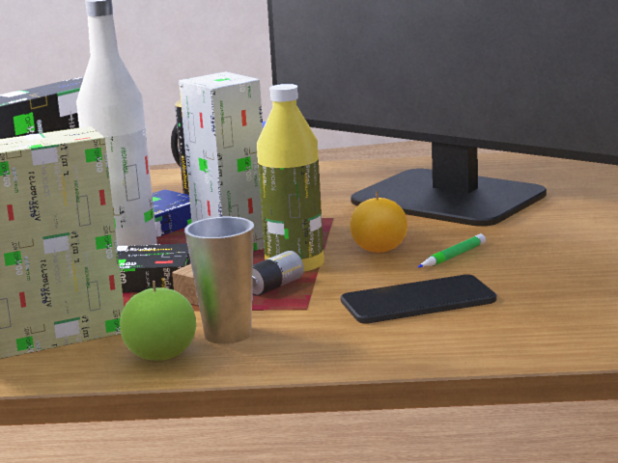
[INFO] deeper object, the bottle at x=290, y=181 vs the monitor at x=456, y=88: monitor
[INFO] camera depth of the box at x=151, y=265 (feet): 4.3
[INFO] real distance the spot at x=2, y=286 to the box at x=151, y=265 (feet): 0.7
